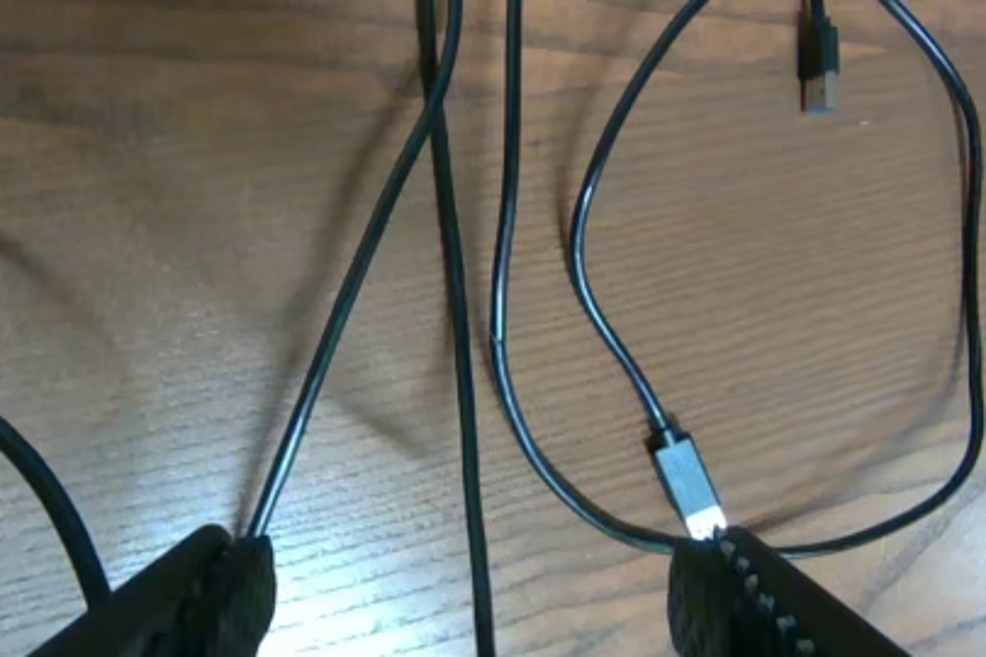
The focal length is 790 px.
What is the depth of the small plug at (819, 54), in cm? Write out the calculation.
True size ≈ 3.5 cm
Edge pixels: (819, 18), (819, 113)
Size in the image = 113 − 18 = 95 px
Distance from the camera = focal length × true size ÷ size in the image = 790 × 3.5 ÷ 95 = 29.1 cm
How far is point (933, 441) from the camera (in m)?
0.321
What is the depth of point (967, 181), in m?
0.332
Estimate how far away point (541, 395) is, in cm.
25.6
